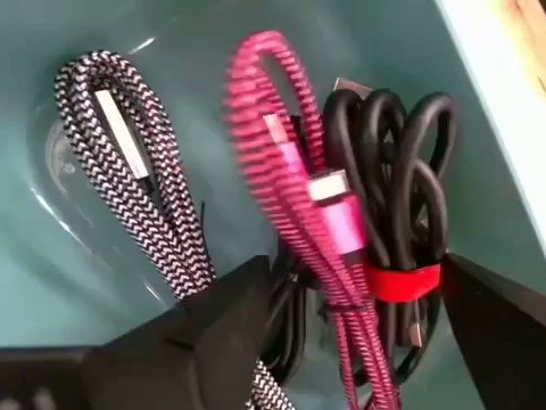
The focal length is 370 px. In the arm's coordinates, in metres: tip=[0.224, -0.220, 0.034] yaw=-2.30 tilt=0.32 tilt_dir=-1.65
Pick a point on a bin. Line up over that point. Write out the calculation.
Bin: at (58, 285)
Going straight down, the gripper lands at: (360, 267)
Gap right in the image ≈ -0.096 m
Gap up in the image ≈ -0.014 m
Image right, in the arm's axes = (cos(yaw), sin(yaw)) = (cos(-2.30), sin(-2.30)) = (-0.666, -0.746)
Image up, in the arm's axes = (-sin(yaw), cos(yaw)) = (0.746, -0.666)
Move = gap right · image right + gap up · image up = -0.096 · (-0.666, -0.746) + (-0.014) · (0.746, -0.666) = (0.053, 0.081) m
New position = tip + move = (0.224, -0.220) + (0.053, 0.081) = (0.277, -0.139) m
Length of the move = √(0.053² + 0.081²) = 0.097 m
Lined up before the move (within 0.02 m)? 0.097 ≥ 0.02, so no
